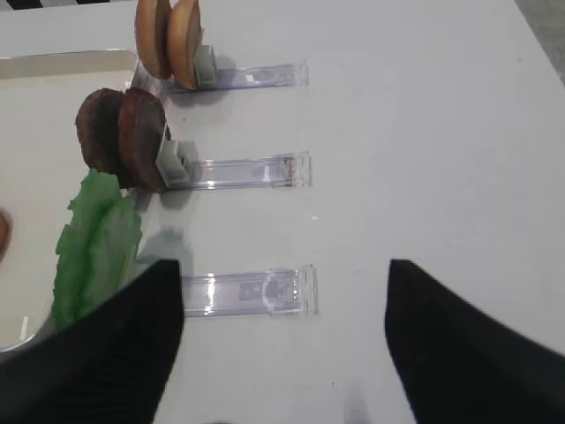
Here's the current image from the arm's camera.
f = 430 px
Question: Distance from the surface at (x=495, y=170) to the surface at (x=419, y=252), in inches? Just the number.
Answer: 4.6

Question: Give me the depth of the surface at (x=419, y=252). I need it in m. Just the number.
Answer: 0.358

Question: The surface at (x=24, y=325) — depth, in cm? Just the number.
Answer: 34.8

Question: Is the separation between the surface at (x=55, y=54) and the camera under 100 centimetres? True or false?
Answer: true

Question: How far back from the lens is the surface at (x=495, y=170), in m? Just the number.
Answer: 0.400

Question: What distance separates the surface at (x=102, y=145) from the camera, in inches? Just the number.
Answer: 14.3

